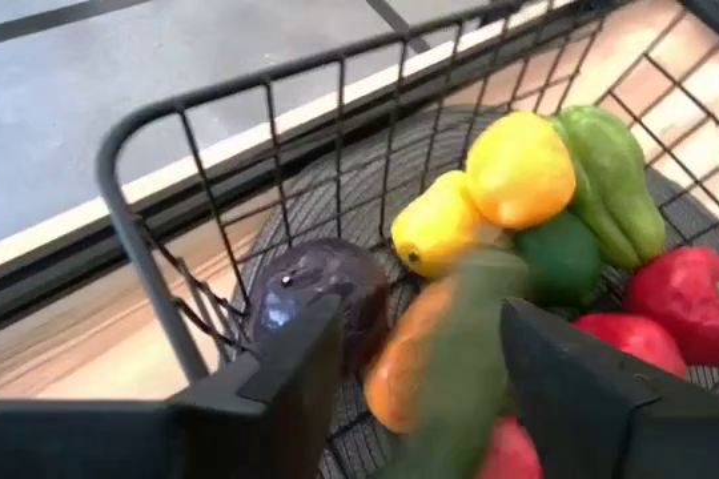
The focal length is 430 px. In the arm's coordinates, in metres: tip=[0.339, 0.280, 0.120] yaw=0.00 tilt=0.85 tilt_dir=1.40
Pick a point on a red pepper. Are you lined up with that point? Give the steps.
Red pepper: pixel (690, 293)
Spot straight below the gripper: (377, 378)
Gap right in the picture ≈ 0.160 m
Gap up in the picture ≈ 0.046 m
Picture right, in the arm's axes = (cos(yaw), sin(yaw)) = (cos(0.00), sin(0.00)) = (1.000, 0.000)
Picture up, in the arm's axes = (-sin(yaw), cos(yaw)) = (0.000, 1.000)
Move = gap right · picture right + gap up · picture up = 0.160 · (1.000, 0.000) + 0.046 · (0.000, 1.000) = (0.160, 0.046) m
Goal = tip + move = (0.339, 0.280) + (0.160, 0.046) = (0.499, 0.326) m
Length of the move = √(0.160² + 0.046²) = 0.166 m
Lined up (within 0.02 m)? 0.166 ≥ 0.02, so no
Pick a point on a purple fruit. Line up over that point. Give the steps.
Purple fruit: pixel (324, 266)
Spot straight below the gripper: (377, 378)
Gap right in the picture ≈ -0.026 m
Gap up in the picture ≈ 0.045 m
Picture right, in the arm's axes = (cos(yaw), sin(yaw)) = (cos(0.00), sin(0.00)) = (1.000, 0.000)
Picture up, in the arm's axes = (-sin(yaw), cos(yaw)) = (0.000, 1.000)
Move = gap right · picture right + gap up · picture up = -0.026 · (1.000, 0.000) + 0.045 · (0.000, 1.000) = (-0.026, 0.045) m
Goal = tip + move = (0.339, 0.280) + (-0.026, 0.045) = (0.313, 0.325) m
Length of the move = √((-0.026)² + 0.045²) = 0.052 m
Lined up already (within 0.02 m)? 0.052 ≥ 0.02, so no
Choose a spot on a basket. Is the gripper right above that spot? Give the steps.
Basket: pixel (297, 184)
Spot straight below the gripper: (377, 378)
Gap right in the picture ≈ -0.045 m
Gap up in the picture ≈ 0.119 m
Picture right, in the arm's axes = (cos(yaw), sin(yaw)) = (cos(0.00), sin(0.00)) = (1.000, 0.000)
Picture up, in the arm's axes = (-sin(yaw), cos(yaw)) = (0.000, 1.000)
Move = gap right · picture right + gap up · picture up = -0.045 · (1.000, 0.000) + 0.119 · (0.000, 1.000) = (-0.045, 0.119) m
Goal = tip + move = (0.339, 0.280) + (-0.045, 0.119) = (0.294, 0.399) m
Length of the move = √((-0.045)² + 0.119²) = 0.127 m
Lined up (within 0.02 m)? 0.127 ≥ 0.02, so no
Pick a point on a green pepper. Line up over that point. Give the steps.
Green pepper: pixel (614, 205)
Spot straight below the gripper: (377, 378)
Gap right in the picture ≈ 0.130 m
Gap up in the picture ≈ 0.096 m
Picture right, in the arm's axes = (cos(yaw), sin(yaw)) = (cos(0.00), sin(0.00)) = (1.000, 0.000)
Picture up, in the arm's axes = (-sin(yaw), cos(yaw)) = (0.000, 1.000)
Move = gap right · picture right + gap up · picture up = 0.130 · (1.000, 0.000) + 0.096 · (0.000, 1.000) = (0.130, 0.096) m
Goal = tip + move = (0.339, 0.280) + (0.130, 0.096) = (0.469, 0.376) m
Length of the move = √(0.130² + 0.096²) = 0.162 m
Lined up already (within 0.02 m)? 0.162 ≥ 0.02, so no
